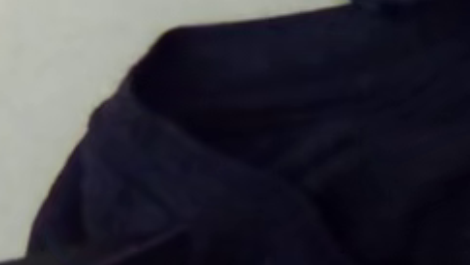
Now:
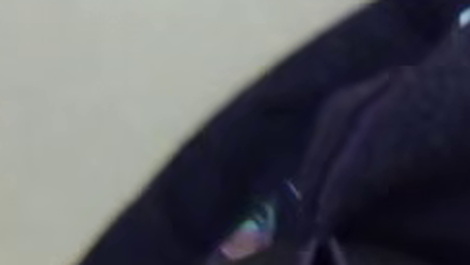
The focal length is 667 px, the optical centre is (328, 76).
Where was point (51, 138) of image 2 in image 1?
out of view
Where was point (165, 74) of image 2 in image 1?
out of view
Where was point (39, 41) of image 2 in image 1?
out of view
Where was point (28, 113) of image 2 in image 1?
out of view
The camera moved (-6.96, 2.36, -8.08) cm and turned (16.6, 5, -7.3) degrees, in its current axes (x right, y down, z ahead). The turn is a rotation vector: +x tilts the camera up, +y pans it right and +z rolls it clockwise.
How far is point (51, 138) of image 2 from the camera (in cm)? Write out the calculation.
Same point in image 1: out of view, so can't triangulate
Estimated depth ≈ 24.3 cm
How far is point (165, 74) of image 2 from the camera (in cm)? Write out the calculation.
Same point in image 1: out of view, so can't triangulate
Estimated depth ≈ 24.6 cm
